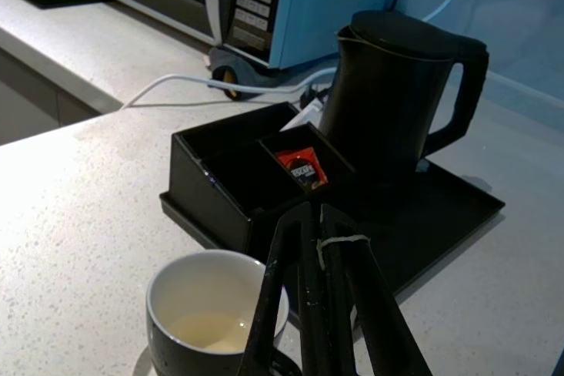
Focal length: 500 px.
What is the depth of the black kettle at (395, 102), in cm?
52.7
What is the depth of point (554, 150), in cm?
80.6
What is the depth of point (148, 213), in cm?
52.0
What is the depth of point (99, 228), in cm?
49.0
